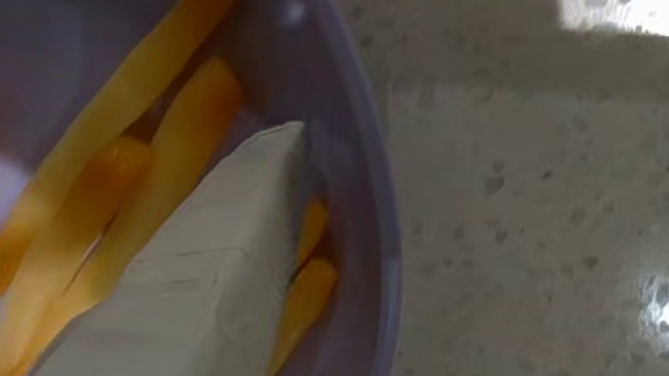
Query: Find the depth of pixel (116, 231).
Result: 15.5 cm
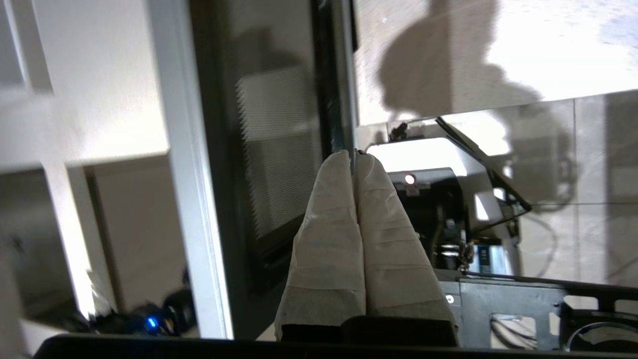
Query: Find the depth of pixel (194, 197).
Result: 19.5 cm
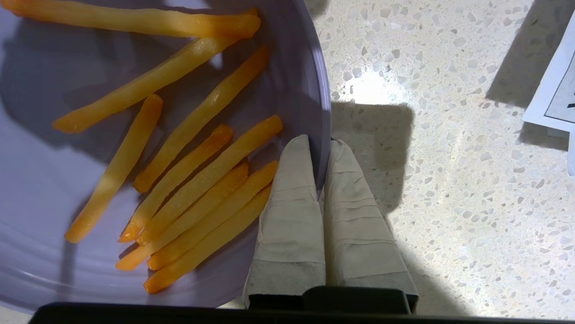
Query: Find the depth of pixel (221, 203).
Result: 15.1 cm
